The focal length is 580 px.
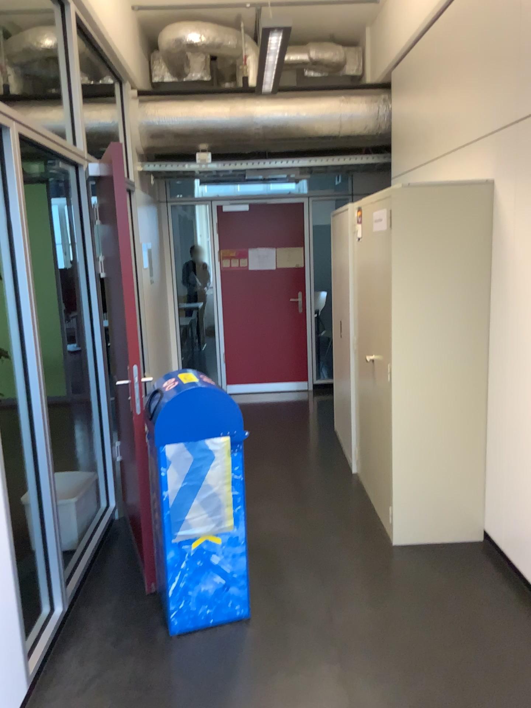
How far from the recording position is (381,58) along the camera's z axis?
482cm

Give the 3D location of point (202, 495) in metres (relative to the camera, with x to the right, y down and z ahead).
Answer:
(-0.26, 0.63, 2.46)

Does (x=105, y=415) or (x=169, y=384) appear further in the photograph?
(x=105, y=415)

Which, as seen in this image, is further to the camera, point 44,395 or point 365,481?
point 365,481

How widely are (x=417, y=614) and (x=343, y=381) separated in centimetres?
211

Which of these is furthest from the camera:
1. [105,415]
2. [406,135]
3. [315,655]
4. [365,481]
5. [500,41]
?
[406,135]

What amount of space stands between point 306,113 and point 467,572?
3743 mm

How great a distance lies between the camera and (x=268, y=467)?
4.26m

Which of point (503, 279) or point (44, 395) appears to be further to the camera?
point (44, 395)

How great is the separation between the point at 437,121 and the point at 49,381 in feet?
9.18

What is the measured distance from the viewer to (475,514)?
3.20 metres

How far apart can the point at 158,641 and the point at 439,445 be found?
1708 millimetres

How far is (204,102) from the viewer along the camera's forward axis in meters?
4.64

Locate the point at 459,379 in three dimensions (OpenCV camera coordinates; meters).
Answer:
(1.03, 0.17, 3.08)

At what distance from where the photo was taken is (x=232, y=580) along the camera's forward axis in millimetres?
2572

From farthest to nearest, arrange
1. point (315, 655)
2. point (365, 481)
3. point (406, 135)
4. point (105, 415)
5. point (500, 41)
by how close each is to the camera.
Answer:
point (406, 135) → point (365, 481) → point (105, 415) → point (500, 41) → point (315, 655)

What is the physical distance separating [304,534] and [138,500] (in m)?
1.00

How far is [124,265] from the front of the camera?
3066 mm

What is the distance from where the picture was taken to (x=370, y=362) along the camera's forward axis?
3.72m

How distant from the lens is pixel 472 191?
2914 millimetres

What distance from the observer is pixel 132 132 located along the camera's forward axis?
4.80 metres

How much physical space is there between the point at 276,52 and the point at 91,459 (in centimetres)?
258

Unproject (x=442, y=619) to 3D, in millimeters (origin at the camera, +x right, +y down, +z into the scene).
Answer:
(767, 1176, 2506)
